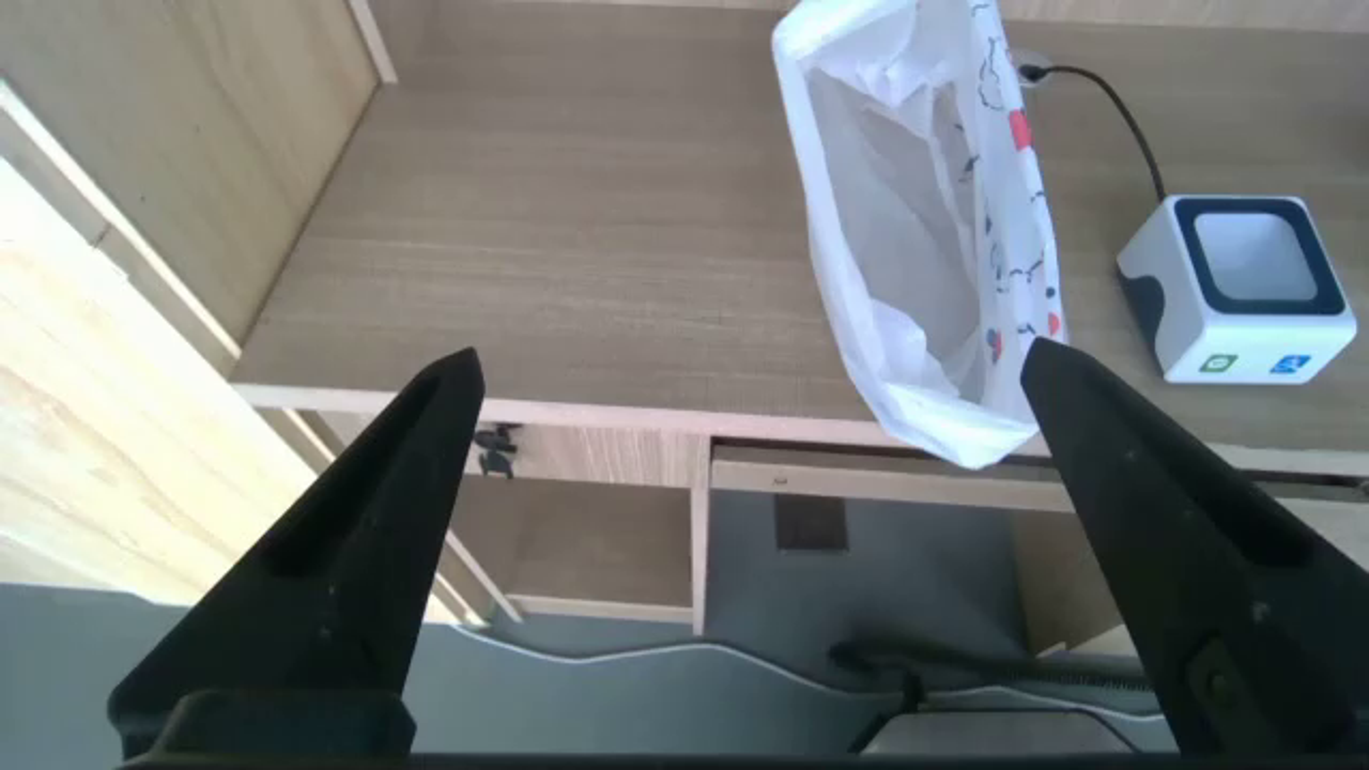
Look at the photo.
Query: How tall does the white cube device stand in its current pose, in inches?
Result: 3
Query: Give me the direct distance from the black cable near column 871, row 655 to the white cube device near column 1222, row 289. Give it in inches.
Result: 30
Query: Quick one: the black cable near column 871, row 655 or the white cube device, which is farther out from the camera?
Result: black cable
